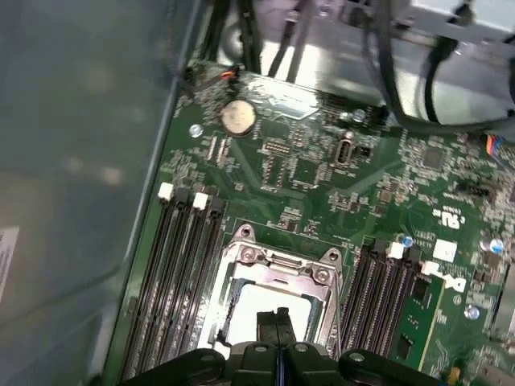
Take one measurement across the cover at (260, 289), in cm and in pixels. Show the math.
Actual size ≈ 7.8 cm
Edges: (212, 289), (340, 290)
Apparent size = sqrt((340 - 212)^2 + (290 - 289)^2) = 128 px
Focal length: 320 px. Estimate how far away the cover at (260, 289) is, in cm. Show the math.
Depth = focal length * actual size / apparent size = 320 * 7.8 / 128 = 19.5 cm
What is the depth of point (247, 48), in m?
0.206
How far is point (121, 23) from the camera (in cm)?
11.9
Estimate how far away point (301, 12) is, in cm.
21.0
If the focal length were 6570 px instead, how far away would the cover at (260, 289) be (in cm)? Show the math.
Depth = focal length * actual size / apparent size = 6570 * 7.8 / 128 = 400.4 cm
